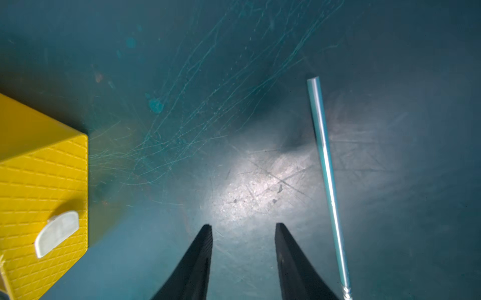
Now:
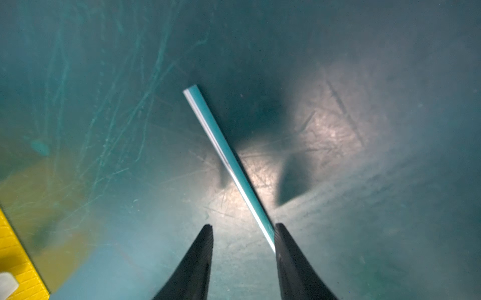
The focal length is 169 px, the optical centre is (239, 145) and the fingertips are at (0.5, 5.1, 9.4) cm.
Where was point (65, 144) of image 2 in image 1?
[180, 106]
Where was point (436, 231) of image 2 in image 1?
out of view
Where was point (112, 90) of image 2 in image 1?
[244, 69]
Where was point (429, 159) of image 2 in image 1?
out of view
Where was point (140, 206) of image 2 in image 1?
[222, 171]
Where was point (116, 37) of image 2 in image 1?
[265, 31]
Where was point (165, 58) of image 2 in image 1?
[299, 52]
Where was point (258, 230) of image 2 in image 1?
[323, 210]
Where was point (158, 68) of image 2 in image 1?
[289, 59]
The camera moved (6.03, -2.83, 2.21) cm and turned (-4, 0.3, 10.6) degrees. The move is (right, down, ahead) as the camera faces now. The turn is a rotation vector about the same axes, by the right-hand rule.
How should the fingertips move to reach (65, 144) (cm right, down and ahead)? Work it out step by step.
In image 1: (180, 106)
Lens distortion: small
With the camera's turn undone = (180, 106) rotated by (4, -0.3, -10.6) degrees = (171, 105)
Parallax in x = 171 - 65 = 106 px
Pixels from centre = 171 - 239 = -68 px
Depth = (focal length * move right - pixels from centre * move ahead) / parallax = (169 * 6.03 - (-68) * 2.21) / 106 = (1019.07 - (-150.28)) / 106 = 1169.35 / 106 = 11.0 cm
Right of the camera = (x - centre x) * depth / focal length = (65 - 239) * 11.0 / 169 = -11.3 cm
Down from the camera = (y - centre y) * depth / focal length = (144 - 145) * 11.0 / 169 = -0.1 cm
From the fingertips = (right, down, depth) - fingertips = (-11.3, -0.1, 11.0) - (0.5, 5.1, 9.4) = (-11.8, -5.2, 1.6) cm
Between the fingers? no
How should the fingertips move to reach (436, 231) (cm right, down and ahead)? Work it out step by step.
In image 1: out of view, so can't triangulate
Depth by eye ≈ 9.5 cm
Right of the camera ≈ 11.1 cm
Down from the camera ≈ 4.6 cm
From the fingertips = (right, down, depth) - fingertips = (11.1, 4.6, 9.5) - (0.5, 5.1, 9.4) = (10.6, -0.5, 0.1) cm
Between the fingers? no
